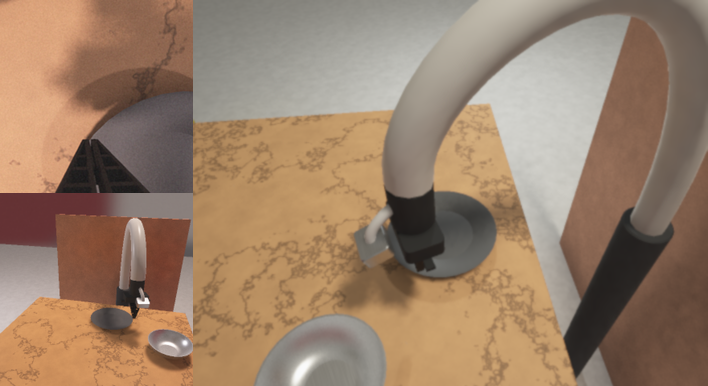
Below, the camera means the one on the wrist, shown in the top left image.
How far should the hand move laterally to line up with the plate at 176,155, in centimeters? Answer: Close to 10.0 centimeters right.
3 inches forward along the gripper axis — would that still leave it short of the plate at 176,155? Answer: No
